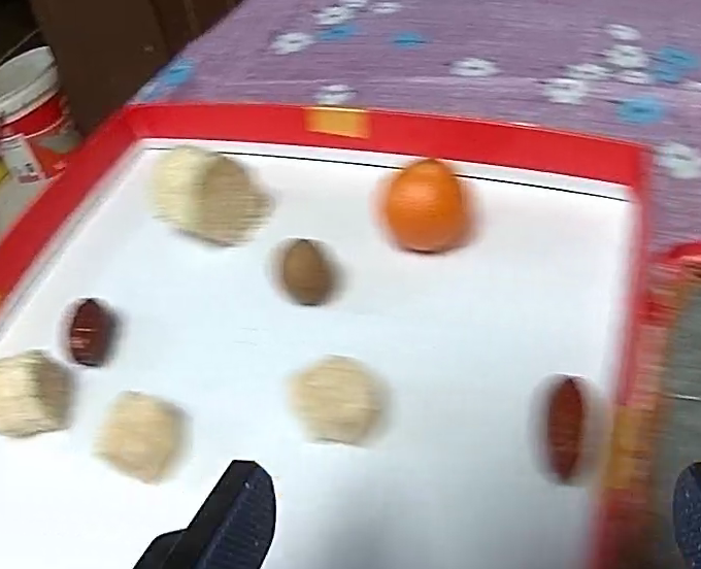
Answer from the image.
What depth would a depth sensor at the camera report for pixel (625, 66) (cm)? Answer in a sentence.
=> I'd estimate 31.8 cm.
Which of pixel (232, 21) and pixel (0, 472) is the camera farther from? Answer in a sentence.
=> It would be pixel (232, 21).
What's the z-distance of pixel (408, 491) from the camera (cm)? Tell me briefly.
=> Roughly 17.5 cm from the viewpoint.
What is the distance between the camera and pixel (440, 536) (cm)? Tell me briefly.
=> About 16.4 cm.
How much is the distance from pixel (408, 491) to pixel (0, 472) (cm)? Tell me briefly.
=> Roughly 15.4 cm in a straight line.
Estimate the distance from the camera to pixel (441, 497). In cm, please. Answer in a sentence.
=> Its depth is about 17.2 cm.
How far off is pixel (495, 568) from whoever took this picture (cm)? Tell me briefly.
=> 15.5 cm.
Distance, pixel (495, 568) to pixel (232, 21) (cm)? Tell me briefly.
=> Roughly 39.2 cm.
